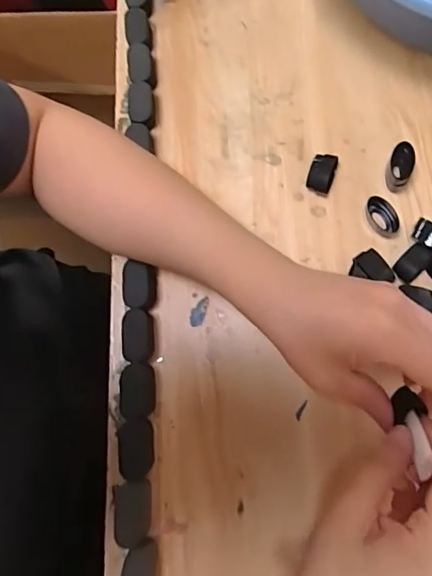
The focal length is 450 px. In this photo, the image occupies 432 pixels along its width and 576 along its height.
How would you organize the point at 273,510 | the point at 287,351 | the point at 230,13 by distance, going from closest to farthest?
1. the point at 287,351
2. the point at 273,510
3. the point at 230,13

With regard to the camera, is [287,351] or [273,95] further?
[273,95]

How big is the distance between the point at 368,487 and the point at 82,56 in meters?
0.873

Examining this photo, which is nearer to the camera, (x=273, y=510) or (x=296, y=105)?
(x=273, y=510)

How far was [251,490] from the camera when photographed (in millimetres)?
333

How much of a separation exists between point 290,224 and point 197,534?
0.750 ft

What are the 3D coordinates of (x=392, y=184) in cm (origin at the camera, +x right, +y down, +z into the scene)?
(15.4, -9.0, 34.6)

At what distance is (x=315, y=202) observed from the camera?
356 mm

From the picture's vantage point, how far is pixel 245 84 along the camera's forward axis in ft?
1.259

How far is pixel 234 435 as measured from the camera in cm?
34.4

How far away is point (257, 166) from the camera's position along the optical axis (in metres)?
0.371

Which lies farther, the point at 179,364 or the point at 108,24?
the point at 108,24

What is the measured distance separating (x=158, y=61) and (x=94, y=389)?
0.300 meters

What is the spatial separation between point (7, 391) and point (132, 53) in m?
0.303

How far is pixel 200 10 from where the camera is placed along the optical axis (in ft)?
1.331

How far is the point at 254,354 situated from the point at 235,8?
1.053 ft

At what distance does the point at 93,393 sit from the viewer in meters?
0.445

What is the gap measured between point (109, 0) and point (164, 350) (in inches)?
32.06

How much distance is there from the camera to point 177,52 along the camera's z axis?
1.315 feet

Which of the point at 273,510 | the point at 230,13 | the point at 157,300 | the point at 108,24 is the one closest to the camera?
the point at 273,510

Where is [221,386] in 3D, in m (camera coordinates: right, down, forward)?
(0.013, 0.068, 0.351)

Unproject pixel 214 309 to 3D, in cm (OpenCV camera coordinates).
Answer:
(0.7, 1.2, 35.8)

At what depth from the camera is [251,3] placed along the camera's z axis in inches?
15.76
